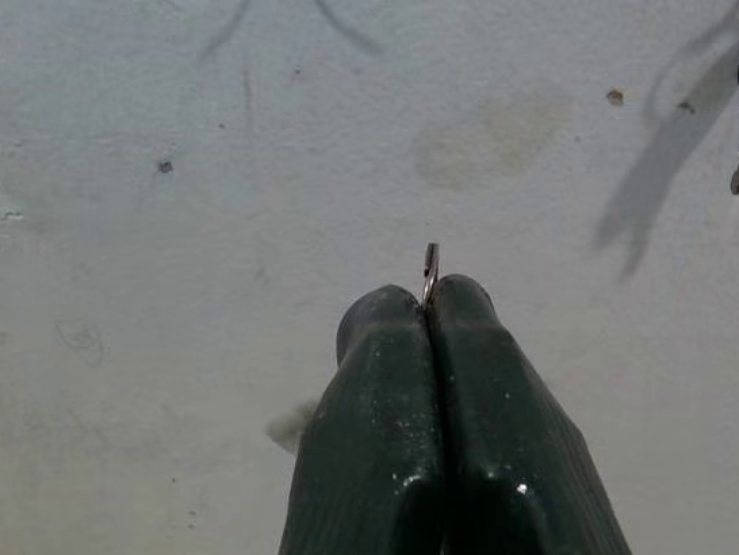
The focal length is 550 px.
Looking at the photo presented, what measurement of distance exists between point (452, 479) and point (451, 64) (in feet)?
0.748

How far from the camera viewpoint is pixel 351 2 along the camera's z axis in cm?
24.3

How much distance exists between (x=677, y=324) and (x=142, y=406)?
343 millimetres

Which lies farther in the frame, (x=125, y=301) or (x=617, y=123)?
(x=125, y=301)

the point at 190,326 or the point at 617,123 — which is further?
the point at 190,326

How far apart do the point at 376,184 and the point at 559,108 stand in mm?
95

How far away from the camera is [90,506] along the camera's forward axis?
17.07 inches

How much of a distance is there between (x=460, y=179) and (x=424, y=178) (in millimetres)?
19

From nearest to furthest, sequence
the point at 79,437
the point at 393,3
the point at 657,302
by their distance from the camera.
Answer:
the point at 393,3
the point at 657,302
the point at 79,437

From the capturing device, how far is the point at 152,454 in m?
0.397

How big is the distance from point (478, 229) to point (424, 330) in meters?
0.218

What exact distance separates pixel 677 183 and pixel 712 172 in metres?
0.016

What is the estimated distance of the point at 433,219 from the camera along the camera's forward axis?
28.9 cm

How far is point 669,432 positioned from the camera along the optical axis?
1.130 ft

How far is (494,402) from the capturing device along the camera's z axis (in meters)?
0.064

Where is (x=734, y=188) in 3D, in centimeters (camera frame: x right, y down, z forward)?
(17.9, -4.4, 26.7)

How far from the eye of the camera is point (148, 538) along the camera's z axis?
446 mm

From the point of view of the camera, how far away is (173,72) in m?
0.263

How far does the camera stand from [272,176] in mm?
285

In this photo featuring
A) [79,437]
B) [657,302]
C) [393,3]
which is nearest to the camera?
[393,3]

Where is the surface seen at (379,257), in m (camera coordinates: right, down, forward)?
(0.005, -0.011, 0.303)

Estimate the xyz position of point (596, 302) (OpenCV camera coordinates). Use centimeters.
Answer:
(12.6, 1.4, 30.4)

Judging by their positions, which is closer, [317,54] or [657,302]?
[317,54]
